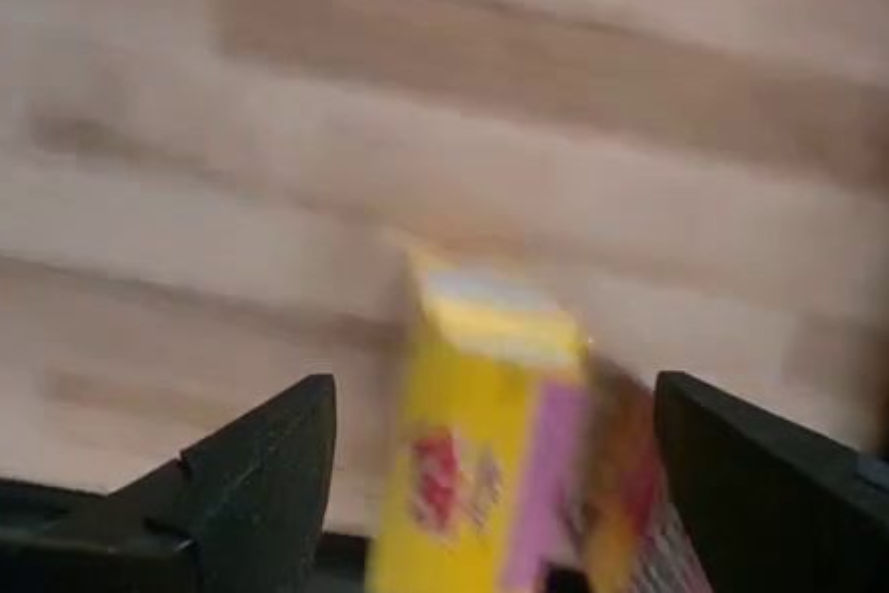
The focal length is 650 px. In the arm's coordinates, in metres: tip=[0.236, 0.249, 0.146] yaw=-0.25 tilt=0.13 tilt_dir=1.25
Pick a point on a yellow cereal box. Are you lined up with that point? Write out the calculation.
Yellow cereal box: at (489, 429)
Spot straight below the gripper: (485, 344)
Offset right in the picture ≈ 0.002 m
Offset up in the picture ≈ -0.019 m
Picture right, in the arm's axes = (cos(yaw), sin(yaw)) = (cos(-0.25), sin(-0.25)) = (0.969, -0.247)
Picture up, in the arm's axes = (-sin(yaw), cos(yaw)) = (0.247, 0.969)
Move = offset right × picture right + offset up × picture up = 0.002 × (0.969, -0.247) + (-0.019) × (0.247, 0.969) = (-0.003, -0.019) m
Target = tip + move = (0.236, 0.249) + (-0.003, -0.019) = (0.233, 0.230) m
Distance to move = √((-0.003)² + (-0.019)²) = 0.019 m
Lined up (within 0.02 m)? 0.019 < 0.02, so yes
